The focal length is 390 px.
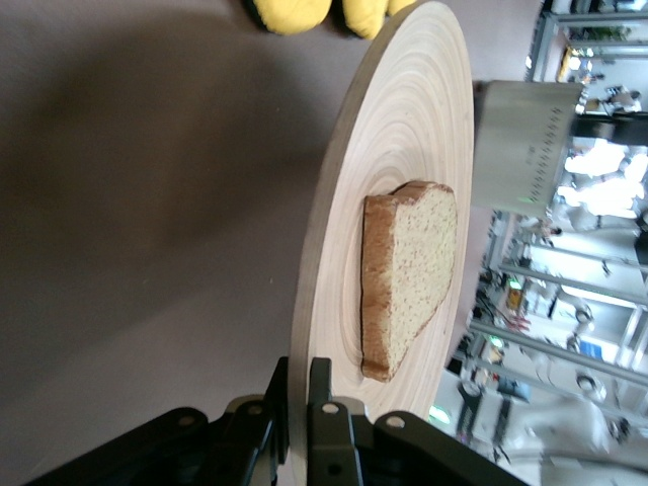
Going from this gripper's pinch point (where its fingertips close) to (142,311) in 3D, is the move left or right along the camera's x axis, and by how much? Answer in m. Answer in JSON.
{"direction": "left", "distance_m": 0.090}

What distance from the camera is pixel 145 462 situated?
0.315ft

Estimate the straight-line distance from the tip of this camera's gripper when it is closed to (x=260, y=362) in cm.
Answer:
17.1

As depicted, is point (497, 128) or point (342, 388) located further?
point (497, 128)

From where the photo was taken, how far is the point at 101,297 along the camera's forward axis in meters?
0.189

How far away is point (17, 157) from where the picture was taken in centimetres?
14.6

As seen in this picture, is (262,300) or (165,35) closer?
(165,35)

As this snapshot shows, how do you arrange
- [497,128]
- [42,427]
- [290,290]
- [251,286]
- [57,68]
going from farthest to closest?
[497,128] > [290,290] > [251,286] > [42,427] > [57,68]

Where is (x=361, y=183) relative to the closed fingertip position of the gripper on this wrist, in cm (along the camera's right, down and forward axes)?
(2.8, -9.4, 3.4)

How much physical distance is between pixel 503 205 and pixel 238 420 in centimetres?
75.1

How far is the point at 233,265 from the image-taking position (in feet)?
0.875

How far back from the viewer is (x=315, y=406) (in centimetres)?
12.2

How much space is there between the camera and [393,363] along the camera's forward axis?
0.235 m

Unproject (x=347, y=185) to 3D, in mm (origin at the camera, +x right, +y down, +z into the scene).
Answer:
(10, -29, 185)

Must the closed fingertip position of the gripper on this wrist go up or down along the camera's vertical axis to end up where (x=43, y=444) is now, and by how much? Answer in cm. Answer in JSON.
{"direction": "down", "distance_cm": 3.0}

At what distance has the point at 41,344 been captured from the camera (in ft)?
0.558

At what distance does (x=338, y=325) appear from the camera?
203mm

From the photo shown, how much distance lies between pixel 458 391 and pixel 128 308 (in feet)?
2.827

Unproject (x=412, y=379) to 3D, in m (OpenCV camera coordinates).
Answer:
(0.066, 0.102, 0.302)

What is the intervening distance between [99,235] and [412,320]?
0.182m

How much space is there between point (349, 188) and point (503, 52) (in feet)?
2.833

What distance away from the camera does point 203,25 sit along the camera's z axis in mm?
201

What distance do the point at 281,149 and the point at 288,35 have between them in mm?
73

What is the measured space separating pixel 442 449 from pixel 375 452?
0.019 meters

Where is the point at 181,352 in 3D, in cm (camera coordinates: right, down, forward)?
(-9.1, 6.6, 24.4)

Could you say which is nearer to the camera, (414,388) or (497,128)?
(414,388)

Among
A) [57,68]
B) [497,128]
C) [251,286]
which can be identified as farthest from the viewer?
[497,128]
